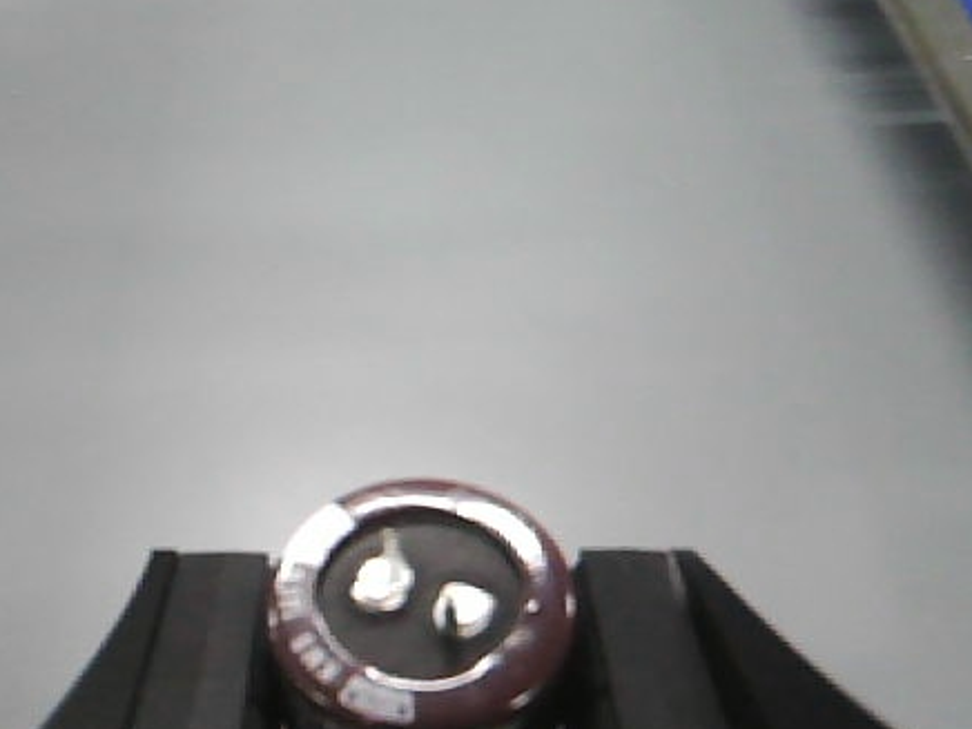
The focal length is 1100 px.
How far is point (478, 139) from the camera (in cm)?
177.7
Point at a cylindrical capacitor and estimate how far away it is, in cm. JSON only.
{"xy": [424, 603], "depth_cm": 10.7}
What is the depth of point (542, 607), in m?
0.11
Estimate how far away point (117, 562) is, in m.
1.25
